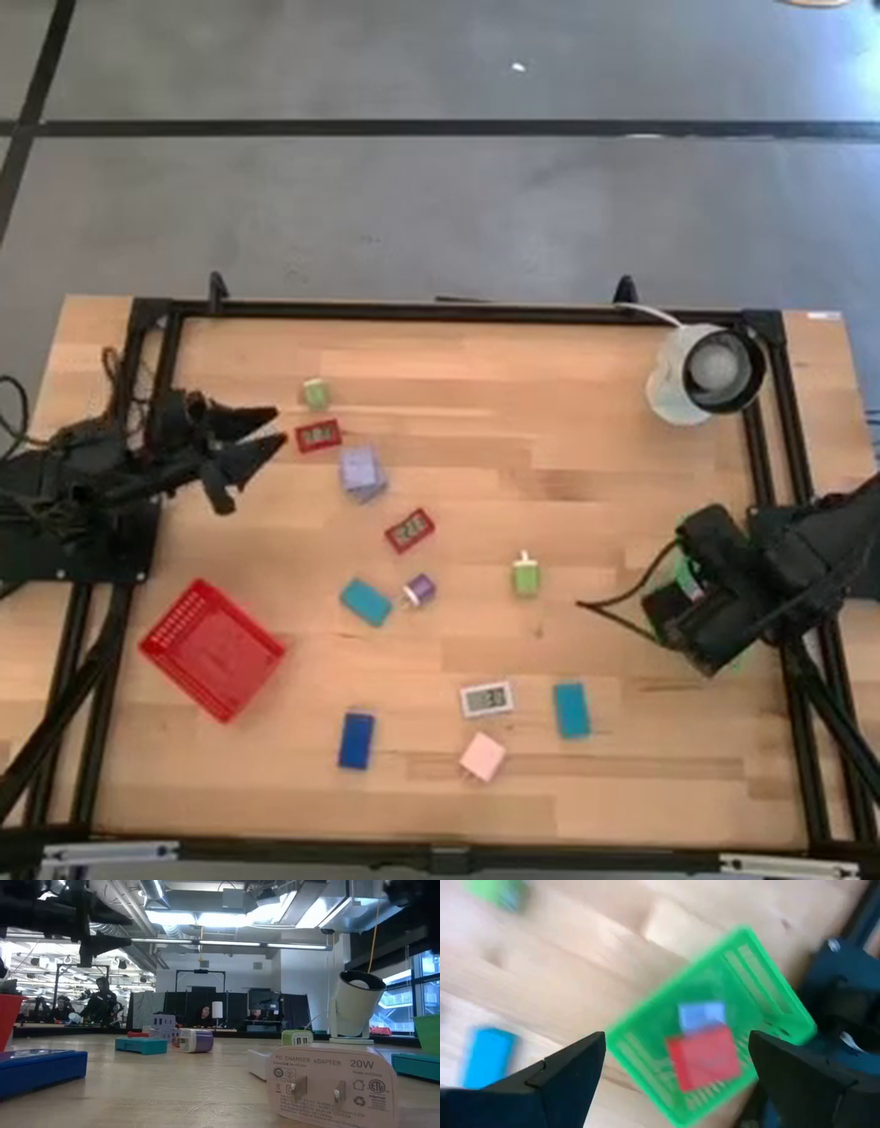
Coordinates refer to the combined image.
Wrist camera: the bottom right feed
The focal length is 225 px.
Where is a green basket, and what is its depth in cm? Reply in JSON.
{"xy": [763, 983], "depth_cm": 21.2}
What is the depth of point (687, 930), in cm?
23.5
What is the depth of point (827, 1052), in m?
0.231
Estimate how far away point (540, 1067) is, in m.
0.069
